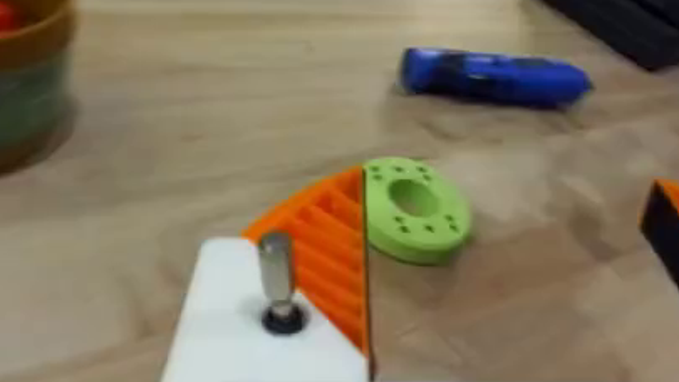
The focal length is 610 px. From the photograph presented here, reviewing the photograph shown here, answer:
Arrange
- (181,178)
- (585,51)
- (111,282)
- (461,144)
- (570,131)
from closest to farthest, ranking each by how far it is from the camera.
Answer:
(111,282) → (181,178) → (461,144) → (570,131) → (585,51)

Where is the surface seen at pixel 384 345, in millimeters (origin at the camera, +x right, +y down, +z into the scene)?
(26, 88, 349)

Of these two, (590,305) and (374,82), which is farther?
(374,82)

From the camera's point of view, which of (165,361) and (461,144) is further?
(461,144)

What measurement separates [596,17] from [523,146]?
0.36 m

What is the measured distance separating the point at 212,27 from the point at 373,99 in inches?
6.27

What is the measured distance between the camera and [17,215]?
344mm

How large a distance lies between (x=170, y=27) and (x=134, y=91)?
10.3cm

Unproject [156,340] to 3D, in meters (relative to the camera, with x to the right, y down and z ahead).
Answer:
(-0.091, 0.075, 0.313)

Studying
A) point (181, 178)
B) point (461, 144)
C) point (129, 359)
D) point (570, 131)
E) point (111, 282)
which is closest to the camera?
point (129, 359)

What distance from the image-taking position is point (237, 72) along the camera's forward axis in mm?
509

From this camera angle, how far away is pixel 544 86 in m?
0.58

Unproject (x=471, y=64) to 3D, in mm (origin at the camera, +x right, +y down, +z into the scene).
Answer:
(123, -118, 558)

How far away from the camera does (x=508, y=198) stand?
487 millimetres

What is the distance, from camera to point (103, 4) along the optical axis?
528mm

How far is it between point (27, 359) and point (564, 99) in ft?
1.69

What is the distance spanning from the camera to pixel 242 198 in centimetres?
40.2

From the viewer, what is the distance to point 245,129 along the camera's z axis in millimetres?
455

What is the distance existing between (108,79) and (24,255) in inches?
6.75

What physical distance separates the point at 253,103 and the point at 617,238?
313 millimetres

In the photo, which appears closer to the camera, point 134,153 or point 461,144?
point 134,153

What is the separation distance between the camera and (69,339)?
0.988 ft

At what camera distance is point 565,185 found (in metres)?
0.53
